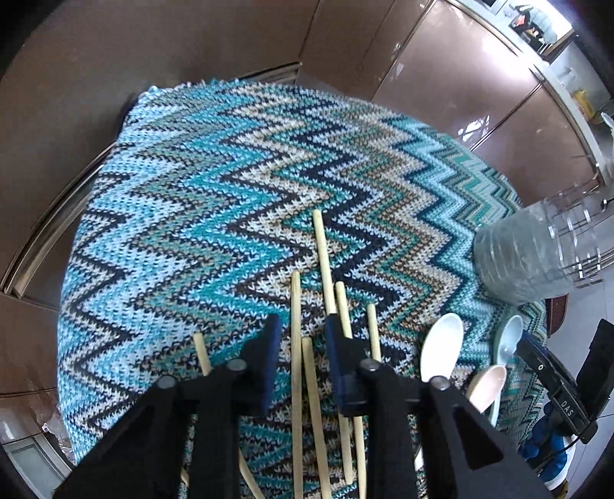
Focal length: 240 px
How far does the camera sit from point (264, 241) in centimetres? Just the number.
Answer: 14.5
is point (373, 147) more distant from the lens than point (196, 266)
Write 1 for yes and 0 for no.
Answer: 1
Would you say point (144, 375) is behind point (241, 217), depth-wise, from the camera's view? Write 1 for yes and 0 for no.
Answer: 0
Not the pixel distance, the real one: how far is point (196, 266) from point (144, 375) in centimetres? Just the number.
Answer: 7.6
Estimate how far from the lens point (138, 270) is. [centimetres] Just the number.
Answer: 11.9
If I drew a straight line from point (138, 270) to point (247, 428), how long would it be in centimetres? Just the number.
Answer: 11.5
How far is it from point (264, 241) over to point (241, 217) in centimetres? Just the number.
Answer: 2.3
